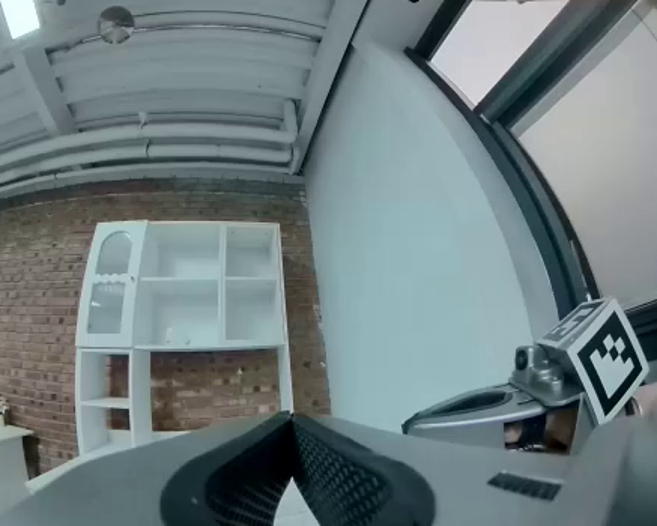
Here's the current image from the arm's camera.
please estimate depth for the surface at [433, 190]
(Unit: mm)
It's 713 mm away.
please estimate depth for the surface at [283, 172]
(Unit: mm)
It's 1655 mm away.
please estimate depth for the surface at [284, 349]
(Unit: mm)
It's 973 mm away.
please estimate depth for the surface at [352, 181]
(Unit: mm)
It's 1179 mm away.
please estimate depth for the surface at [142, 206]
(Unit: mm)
It's 1284 mm away.
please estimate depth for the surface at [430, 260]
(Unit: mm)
It's 720 mm away.
